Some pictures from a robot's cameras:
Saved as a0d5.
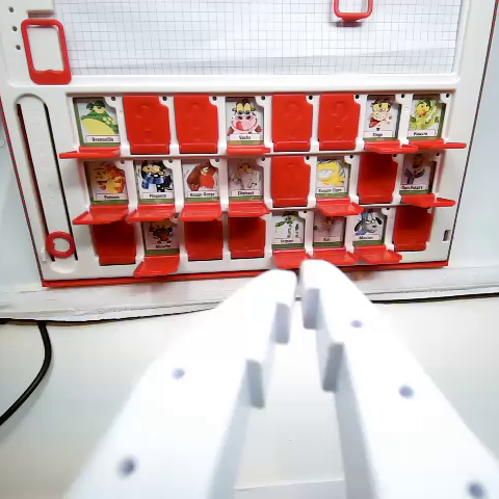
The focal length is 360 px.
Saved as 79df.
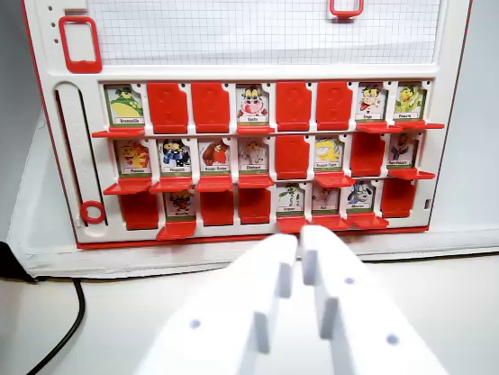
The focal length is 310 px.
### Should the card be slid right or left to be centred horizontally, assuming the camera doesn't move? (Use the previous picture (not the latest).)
Right

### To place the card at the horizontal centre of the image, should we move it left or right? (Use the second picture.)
Right

